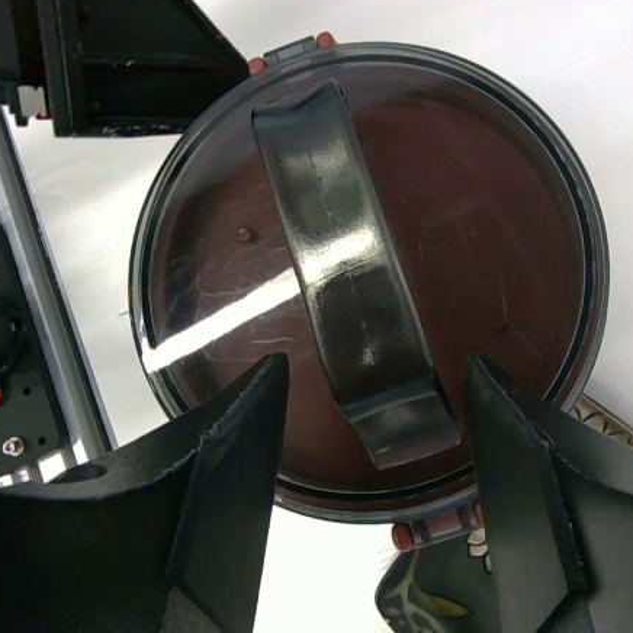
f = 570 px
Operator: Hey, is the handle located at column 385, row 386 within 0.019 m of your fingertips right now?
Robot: no
